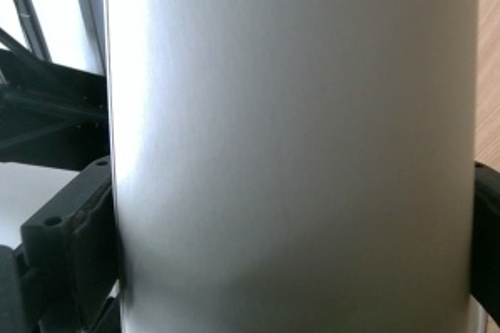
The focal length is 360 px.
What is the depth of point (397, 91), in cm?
5.4
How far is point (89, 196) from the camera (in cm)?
7.2
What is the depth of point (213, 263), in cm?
5.9
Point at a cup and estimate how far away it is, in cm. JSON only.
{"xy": [290, 139], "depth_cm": 5.4}
